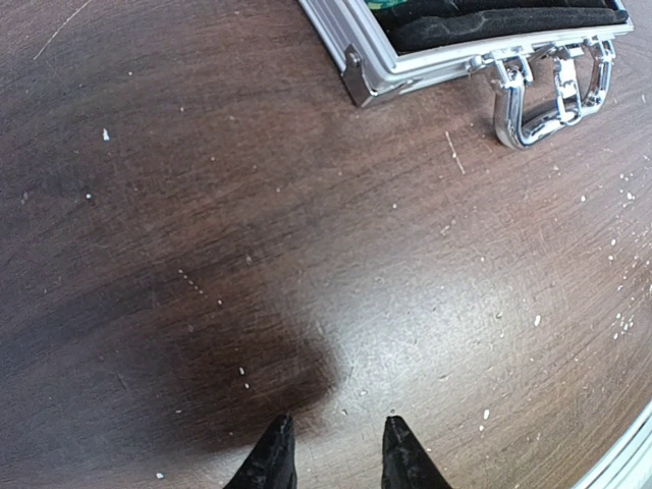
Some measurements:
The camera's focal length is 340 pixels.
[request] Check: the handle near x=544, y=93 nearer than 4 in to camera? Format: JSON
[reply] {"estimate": false}
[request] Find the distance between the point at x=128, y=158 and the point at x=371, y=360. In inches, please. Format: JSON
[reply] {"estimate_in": 4.4}
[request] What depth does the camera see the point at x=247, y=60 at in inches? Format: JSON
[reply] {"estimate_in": 4.2}
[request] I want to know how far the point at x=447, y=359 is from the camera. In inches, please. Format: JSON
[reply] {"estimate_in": 5.1}
